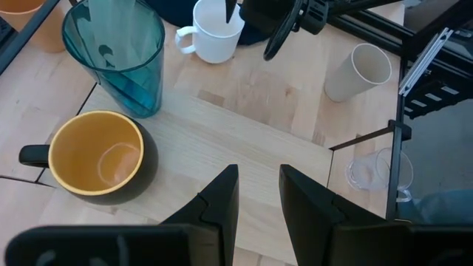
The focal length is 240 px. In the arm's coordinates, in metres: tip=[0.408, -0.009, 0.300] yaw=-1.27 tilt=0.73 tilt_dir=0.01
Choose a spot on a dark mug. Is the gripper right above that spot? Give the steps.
Dark mug: pixel (93, 154)
Going straight down, the gripper lands at: (199, 208)
Gap right in the image ≈ -0.146 m
Gap up in the image ≈ 0.061 m
Image right, in the arm's axes = (cos(yaw), sin(yaw)) = (cos(-1.27), sin(-1.27)) = (0.296, -0.955)
Image up, in the arm's axes = (-sin(yaw), cos(yaw)) = (0.955, 0.296)
Move = gap right × image right + gap up × image up = -0.146 × (0.296, -0.955) + 0.061 × (0.955, 0.296) = (0.015, 0.157) m
Goal = tip + move = (0.408, -0.009) + (0.015, 0.157) = (0.423, 0.148) m
Length of the move = √(0.015² + 0.157²) = 0.158 m
Lined up (within 0.02 m)? 0.158 ≥ 0.02, so no
